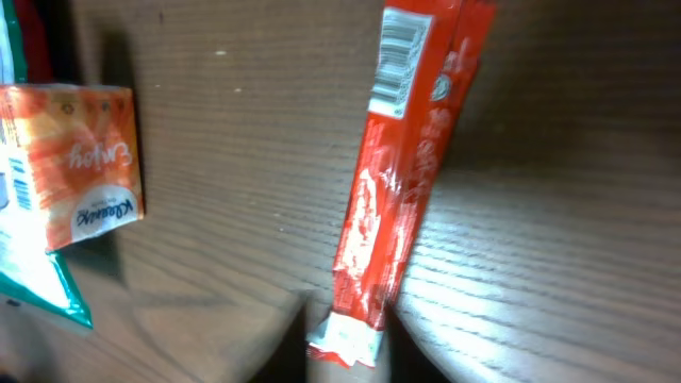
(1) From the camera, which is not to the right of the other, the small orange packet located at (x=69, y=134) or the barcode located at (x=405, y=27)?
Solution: the small orange packet
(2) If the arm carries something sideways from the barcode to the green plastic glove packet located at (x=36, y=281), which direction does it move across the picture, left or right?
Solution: left
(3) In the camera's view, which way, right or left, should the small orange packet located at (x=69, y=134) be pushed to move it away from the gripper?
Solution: left
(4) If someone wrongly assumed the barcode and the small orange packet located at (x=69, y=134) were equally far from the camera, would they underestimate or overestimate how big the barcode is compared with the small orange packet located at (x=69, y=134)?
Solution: overestimate
